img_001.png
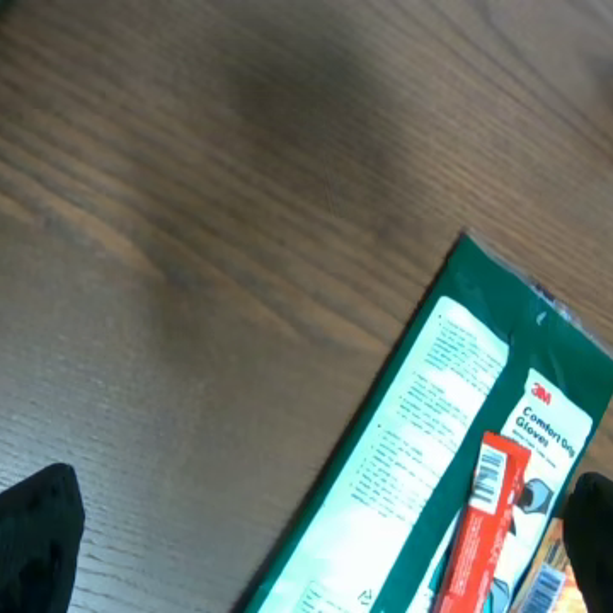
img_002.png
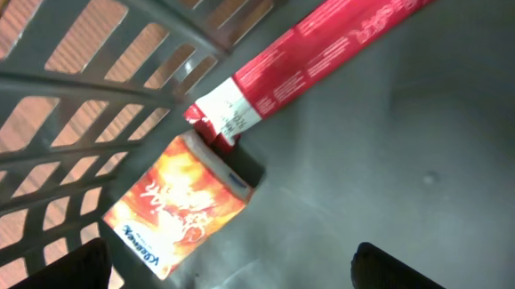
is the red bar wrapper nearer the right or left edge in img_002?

right

